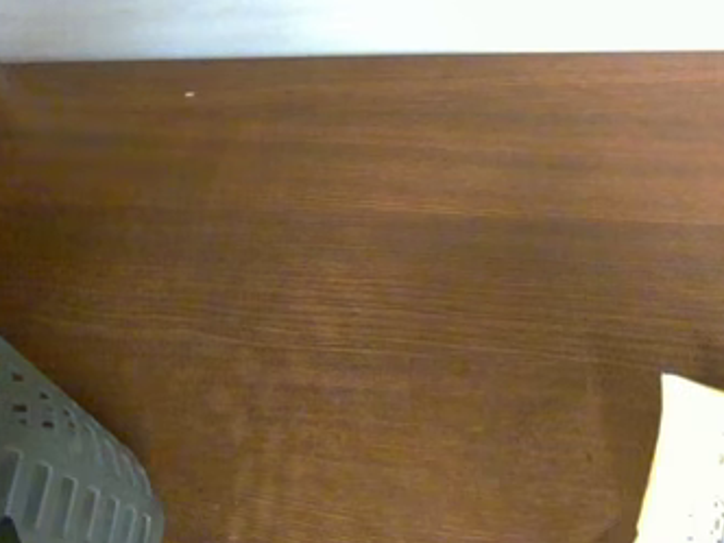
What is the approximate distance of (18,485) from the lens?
267 millimetres

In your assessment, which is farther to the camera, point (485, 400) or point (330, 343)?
point (330, 343)

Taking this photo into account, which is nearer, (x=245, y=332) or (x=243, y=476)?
(x=243, y=476)

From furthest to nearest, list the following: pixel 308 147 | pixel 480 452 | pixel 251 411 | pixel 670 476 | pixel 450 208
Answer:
pixel 308 147, pixel 450 208, pixel 251 411, pixel 480 452, pixel 670 476

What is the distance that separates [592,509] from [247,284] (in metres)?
0.27

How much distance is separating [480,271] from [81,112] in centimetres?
38.2

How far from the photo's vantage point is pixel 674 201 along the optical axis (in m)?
0.47

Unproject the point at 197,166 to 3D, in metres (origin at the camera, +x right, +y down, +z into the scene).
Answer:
(-0.130, -0.083, 0.570)

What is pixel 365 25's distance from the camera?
566mm

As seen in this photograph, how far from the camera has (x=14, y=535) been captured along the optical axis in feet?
0.31

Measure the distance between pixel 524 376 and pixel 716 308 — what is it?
12.6cm

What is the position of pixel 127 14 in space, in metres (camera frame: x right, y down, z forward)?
(-0.195, -0.214, 0.602)

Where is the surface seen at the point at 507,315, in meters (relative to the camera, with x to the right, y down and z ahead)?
(0.094, 0.029, 0.457)

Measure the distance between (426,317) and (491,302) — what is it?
1.73 inches

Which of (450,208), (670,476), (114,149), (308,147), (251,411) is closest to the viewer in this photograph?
(670,476)

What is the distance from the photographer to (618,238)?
1.529 feet

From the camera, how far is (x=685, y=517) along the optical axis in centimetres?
35.7

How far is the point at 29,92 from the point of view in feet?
2.14

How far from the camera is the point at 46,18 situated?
626mm

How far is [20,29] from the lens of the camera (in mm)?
643

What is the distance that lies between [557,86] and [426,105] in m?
0.10

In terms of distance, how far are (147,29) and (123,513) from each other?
1.377 ft

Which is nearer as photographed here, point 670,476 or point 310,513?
point 670,476
